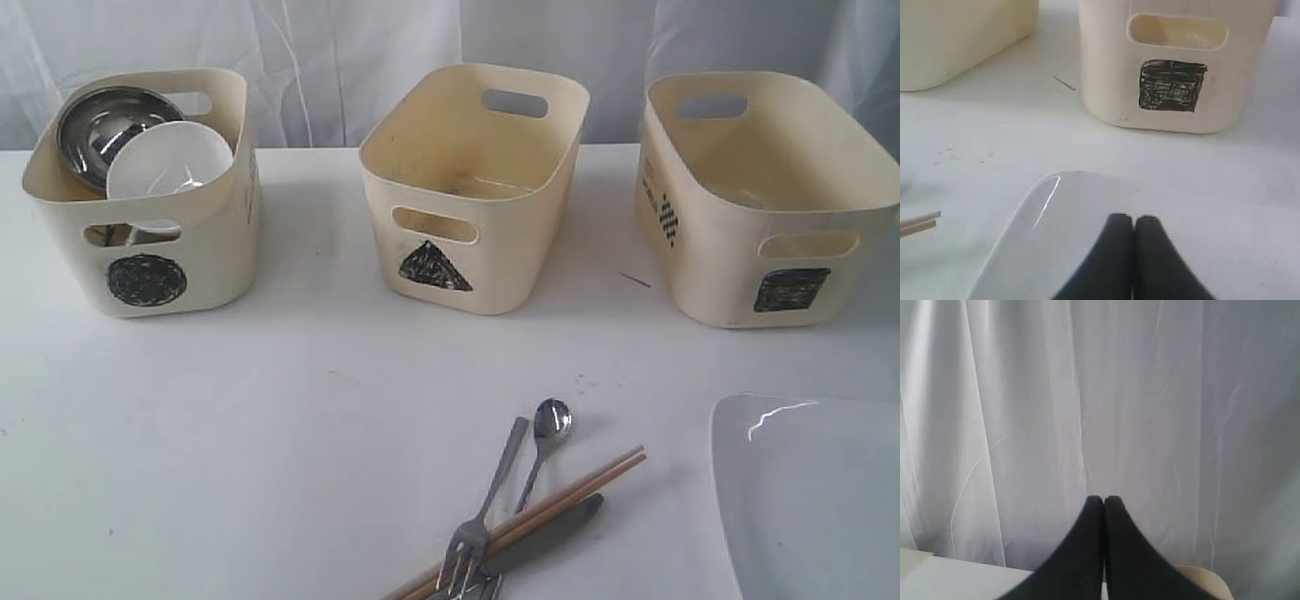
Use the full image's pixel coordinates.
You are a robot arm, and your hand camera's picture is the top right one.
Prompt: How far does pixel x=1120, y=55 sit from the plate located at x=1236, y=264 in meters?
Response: ~0.187 metres

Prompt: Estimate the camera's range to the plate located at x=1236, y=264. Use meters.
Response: ~0.324 metres

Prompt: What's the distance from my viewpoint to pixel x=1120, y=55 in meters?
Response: ~0.379 metres

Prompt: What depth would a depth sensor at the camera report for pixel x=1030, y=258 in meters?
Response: ~0.326 metres

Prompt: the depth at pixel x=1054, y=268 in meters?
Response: ~0.321 metres

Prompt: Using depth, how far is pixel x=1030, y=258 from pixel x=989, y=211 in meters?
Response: ~0.061 metres

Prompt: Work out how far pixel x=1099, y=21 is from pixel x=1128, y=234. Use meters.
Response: ~0.287 metres

